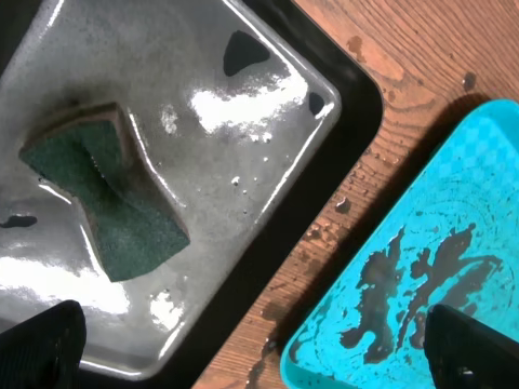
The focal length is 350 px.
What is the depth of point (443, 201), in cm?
30.2
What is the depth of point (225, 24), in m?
0.196
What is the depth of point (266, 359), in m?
0.306
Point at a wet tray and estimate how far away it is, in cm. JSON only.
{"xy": [481, 246], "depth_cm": 34.0}
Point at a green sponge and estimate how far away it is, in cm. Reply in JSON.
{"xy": [77, 157], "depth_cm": 17.0}
